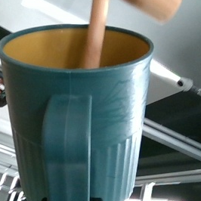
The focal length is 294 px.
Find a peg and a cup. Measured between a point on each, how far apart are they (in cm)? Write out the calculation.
Peg: pixel (95, 23), depth ≈ 16.5 cm
Cup: pixel (76, 138), depth ≈ 10.6 cm
Offset in the image plane ≈ 5.8 cm
Depth offset = 16.5 - 10.6 = 5.9 cm
Total distance = √(offset in the image plane² + depth offset²) = √(5.8² + 5.9²) = 8.3 cm
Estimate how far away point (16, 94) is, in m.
0.126
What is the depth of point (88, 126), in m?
0.109
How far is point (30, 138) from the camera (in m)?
0.133
